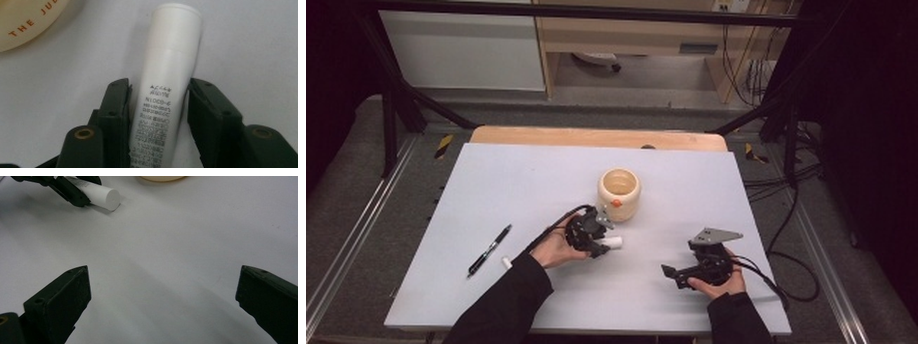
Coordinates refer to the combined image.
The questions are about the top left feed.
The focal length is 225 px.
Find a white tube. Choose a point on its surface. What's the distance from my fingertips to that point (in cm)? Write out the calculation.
Where the fingertips would meet: at (154, 99), depth ≈ 11.4 cm
White tube: at (164, 110), depth ≈ 8.1 cm
Forward = object depth - fingertip depth = 8.1 - 11.4 = -3.3 cm
Right of the fingertips ≈ 0.1 cm
Down from the fingertips ≈ 0.2 cm
Straight-line distance = √(forward² + right² + down²) = √((-3.3)² + 0.1² + 0.2²) = 3.3 cm
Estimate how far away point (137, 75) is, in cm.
11.7
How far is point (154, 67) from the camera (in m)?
0.084
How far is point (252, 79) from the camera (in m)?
0.113
